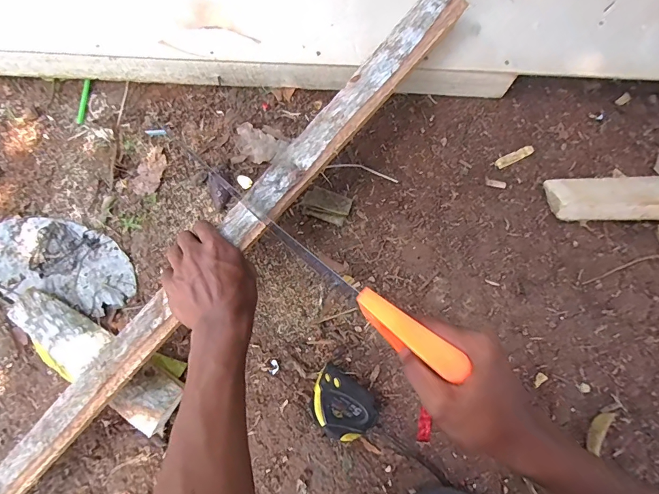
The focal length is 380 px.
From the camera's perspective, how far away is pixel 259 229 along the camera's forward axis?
0.425 metres

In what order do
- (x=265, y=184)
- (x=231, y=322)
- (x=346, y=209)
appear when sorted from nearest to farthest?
(x=231, y=322)
(x=265, y=184)
(x=346, y=209)

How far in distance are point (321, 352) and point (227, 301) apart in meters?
0.154

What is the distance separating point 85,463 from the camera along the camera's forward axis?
17.84 inches

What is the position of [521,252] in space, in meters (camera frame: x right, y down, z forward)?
(0.247, 0.007, 0.494)

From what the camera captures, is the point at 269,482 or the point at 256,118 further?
the point at 256,118

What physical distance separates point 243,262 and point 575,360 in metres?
0.424

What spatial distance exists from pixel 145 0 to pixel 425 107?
15.83 inches

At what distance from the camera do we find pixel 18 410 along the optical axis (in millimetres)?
465

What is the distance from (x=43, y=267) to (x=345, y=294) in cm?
39.5

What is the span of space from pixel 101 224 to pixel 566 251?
0.611m

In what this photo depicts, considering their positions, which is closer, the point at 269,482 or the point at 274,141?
the point at 269,482

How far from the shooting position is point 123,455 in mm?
453

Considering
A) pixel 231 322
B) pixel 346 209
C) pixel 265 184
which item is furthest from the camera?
pixel 346 209

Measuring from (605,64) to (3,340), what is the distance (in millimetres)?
838

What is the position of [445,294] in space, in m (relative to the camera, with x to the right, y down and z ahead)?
(0.146, 0.060, 0.481)

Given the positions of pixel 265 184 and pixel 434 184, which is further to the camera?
pixel 434 184

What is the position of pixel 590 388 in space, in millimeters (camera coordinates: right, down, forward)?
(322, 174, 472)

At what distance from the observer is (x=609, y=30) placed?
19.13 inches

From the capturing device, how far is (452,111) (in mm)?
535

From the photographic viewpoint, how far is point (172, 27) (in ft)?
1.632

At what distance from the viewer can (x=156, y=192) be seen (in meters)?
0.514

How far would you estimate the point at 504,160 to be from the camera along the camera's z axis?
517 mm
